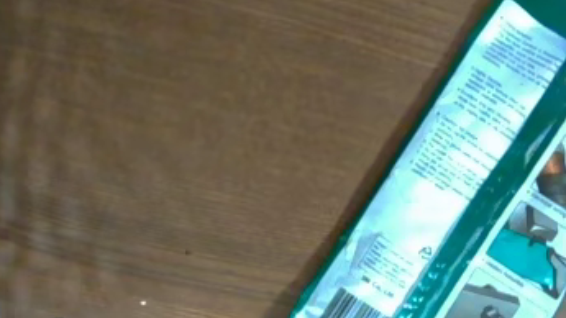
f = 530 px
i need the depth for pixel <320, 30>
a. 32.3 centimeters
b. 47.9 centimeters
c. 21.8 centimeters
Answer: a
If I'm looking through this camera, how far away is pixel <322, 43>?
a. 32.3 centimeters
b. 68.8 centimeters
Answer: a
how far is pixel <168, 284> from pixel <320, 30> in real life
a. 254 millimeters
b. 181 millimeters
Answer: b
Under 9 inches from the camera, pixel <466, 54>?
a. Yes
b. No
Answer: b
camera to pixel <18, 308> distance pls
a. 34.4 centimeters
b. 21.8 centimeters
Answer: a
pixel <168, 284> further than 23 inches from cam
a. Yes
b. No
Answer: b
